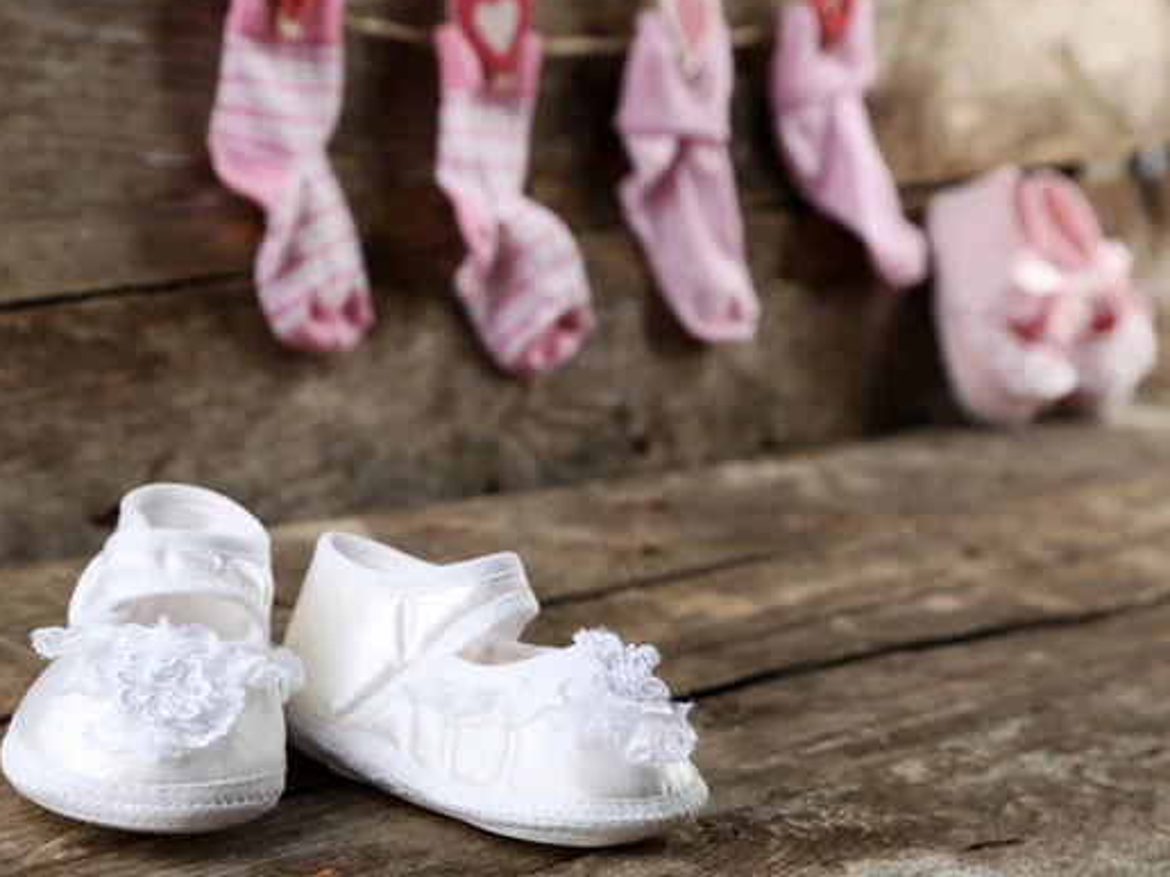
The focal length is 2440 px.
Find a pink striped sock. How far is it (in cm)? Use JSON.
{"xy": [502, 220], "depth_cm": 84.4}
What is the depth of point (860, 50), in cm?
94.5
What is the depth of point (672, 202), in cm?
90.8
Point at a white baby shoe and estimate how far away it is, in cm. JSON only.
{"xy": [486, 703], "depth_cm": 54.7}
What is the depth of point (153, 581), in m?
0.546
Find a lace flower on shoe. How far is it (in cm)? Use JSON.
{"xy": [579, 701], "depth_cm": 53.9}
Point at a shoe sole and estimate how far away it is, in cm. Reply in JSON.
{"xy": [481, 801], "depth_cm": 54.5}
